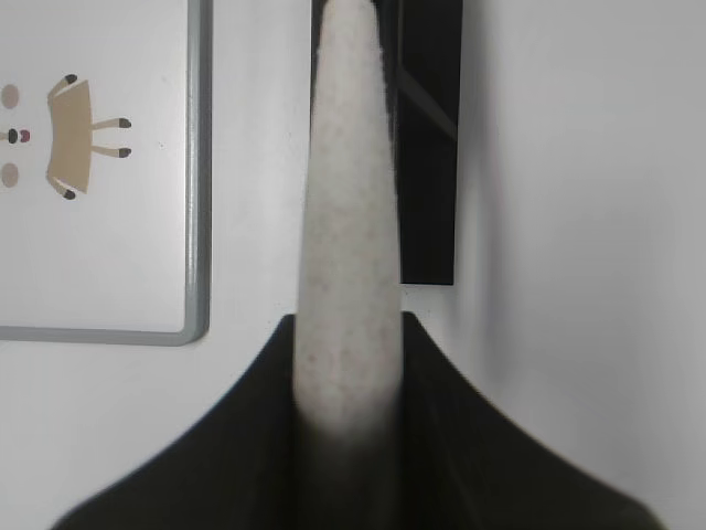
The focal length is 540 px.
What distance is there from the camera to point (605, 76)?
0.913 ft

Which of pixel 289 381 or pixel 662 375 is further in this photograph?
pixel 662 375

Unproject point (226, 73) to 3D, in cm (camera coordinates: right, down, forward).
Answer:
(-7.0, -9.3, 29.5)

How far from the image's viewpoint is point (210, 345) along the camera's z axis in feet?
0.992

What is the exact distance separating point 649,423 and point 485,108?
0.185 meters

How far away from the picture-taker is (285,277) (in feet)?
0.976

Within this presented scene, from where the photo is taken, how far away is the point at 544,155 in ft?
0.928

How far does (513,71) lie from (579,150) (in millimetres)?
53

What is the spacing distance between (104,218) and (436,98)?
0.190 meters

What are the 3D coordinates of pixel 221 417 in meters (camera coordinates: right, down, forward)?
(-0.020, 0.025, 0.080)

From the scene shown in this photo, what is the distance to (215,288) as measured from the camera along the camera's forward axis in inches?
11.86

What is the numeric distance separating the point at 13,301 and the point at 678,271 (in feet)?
1.178

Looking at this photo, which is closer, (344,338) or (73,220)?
(344,338)

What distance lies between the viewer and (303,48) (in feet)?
0.951

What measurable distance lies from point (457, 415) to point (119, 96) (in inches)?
10.98

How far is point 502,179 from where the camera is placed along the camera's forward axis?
11.23 inches

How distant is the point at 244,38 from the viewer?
0.293 m

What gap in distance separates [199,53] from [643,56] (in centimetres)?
23.0

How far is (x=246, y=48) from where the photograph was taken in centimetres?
29.3

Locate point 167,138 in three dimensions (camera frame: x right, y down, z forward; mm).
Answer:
(-101, -57, 294)
